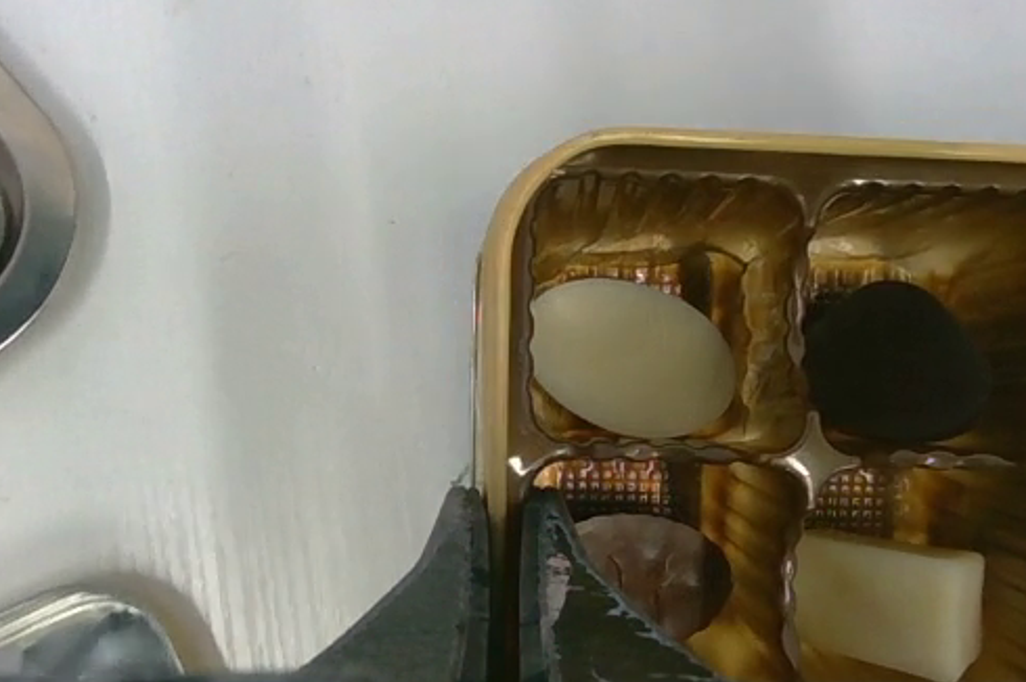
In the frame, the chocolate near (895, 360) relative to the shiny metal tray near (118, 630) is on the right.
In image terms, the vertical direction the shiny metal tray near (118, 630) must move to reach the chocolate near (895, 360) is up.
